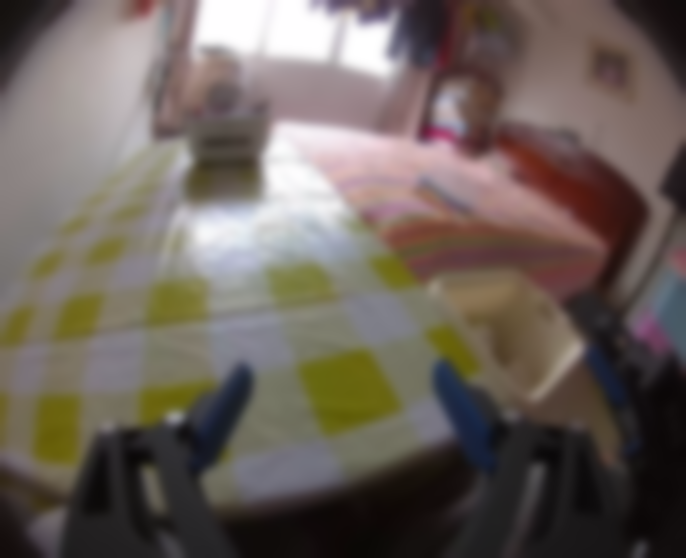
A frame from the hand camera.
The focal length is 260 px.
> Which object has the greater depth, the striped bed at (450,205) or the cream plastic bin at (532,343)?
striped bed
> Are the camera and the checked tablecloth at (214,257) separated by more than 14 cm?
yes
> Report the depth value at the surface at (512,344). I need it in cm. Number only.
35.8
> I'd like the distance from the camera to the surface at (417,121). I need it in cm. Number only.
232.0
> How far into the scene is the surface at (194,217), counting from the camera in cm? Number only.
30.5
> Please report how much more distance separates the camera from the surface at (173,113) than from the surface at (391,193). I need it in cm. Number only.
63.7
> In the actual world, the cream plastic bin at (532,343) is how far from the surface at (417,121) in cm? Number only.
280.6
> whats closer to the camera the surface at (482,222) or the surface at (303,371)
surface at (303,371)
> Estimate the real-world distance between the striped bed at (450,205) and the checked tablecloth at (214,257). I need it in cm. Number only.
47.0
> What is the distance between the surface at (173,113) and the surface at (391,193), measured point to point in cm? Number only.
164.6
